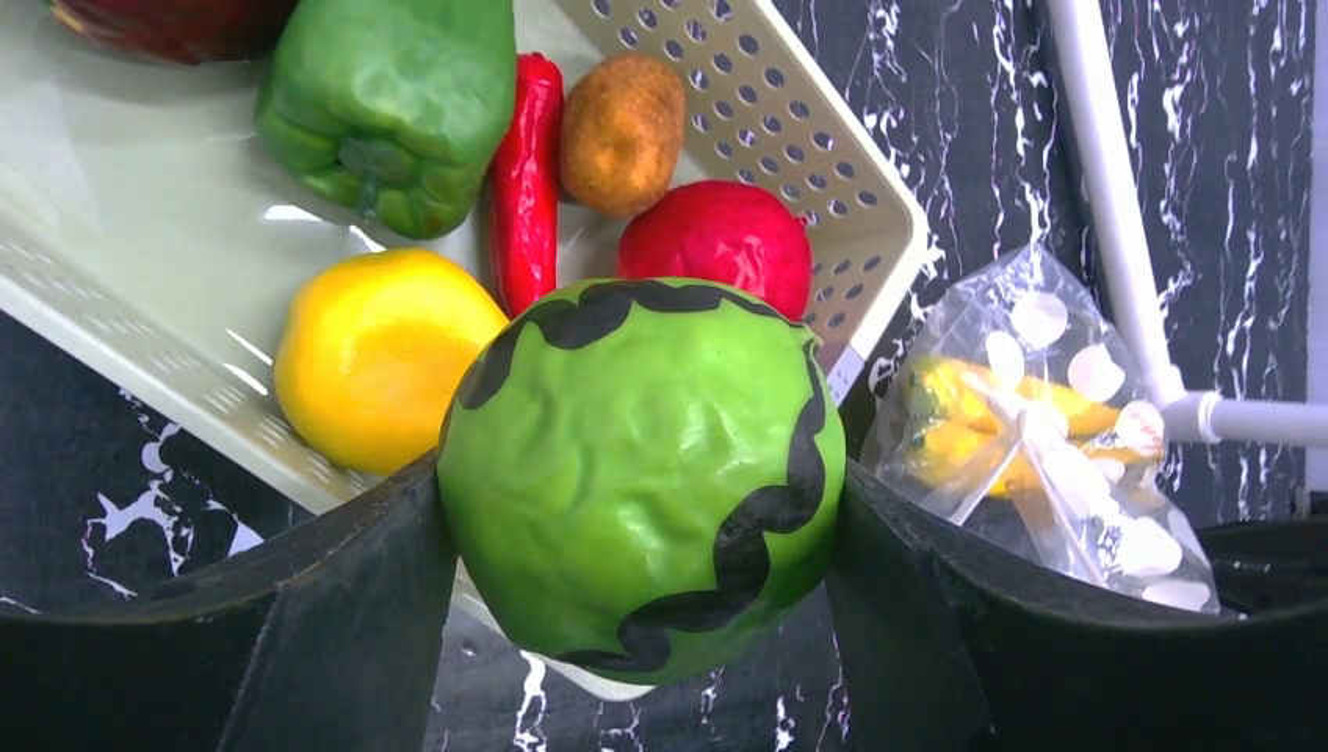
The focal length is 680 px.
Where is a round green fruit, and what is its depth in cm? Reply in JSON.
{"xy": [642, 442], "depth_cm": 10.1}
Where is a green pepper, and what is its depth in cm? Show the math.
Pixel: (389, 86)
Edge pixels: (256, 119), (509, 119)
Apparent span = 509 - 256 = 253 px
Actual span ≈ 7.2 cm
Depth = focal length * actual span / apparent span = 680 * 7.2 / 253 = 19.4 cm
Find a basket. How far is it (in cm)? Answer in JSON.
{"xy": [163, 235], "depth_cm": 21.3}
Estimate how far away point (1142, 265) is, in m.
0.431
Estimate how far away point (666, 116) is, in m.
0.227
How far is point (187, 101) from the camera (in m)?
0.216
